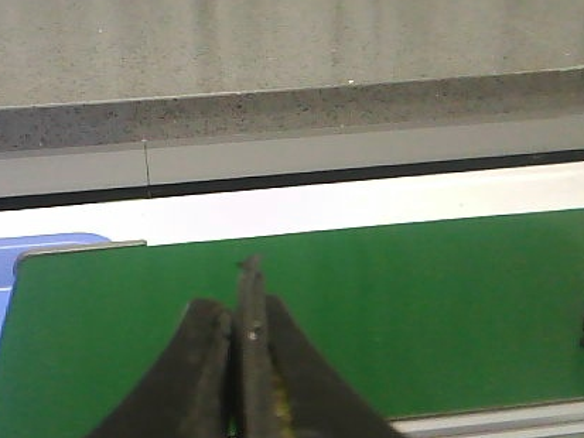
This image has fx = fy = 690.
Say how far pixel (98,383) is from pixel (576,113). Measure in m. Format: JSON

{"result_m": 0.479}

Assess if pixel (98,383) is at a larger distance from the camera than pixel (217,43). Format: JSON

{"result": false}

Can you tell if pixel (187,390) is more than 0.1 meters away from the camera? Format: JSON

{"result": false}

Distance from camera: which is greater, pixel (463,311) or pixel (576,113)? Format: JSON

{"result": "pixel (576,113)"}

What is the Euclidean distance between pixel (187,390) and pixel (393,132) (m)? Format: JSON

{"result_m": 0.550}

